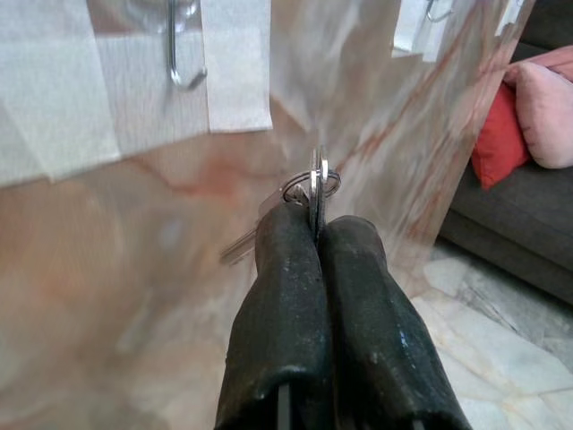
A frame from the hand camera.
(1) Give the depth of the keys @ 312,184 relative to the camera.
A. 55 millimetres B. 93 millimetres C. 33 millimetres
Solution: B. 93 millimetres
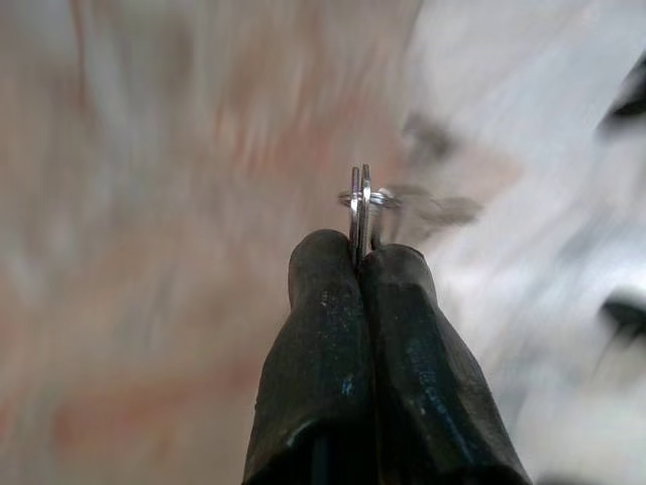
(2) Give the depth of the spot at pixel 517,233 relative to the camera.
A. 850 millimetres B. 1390 millimetres
Solution: A. 850 millimetres
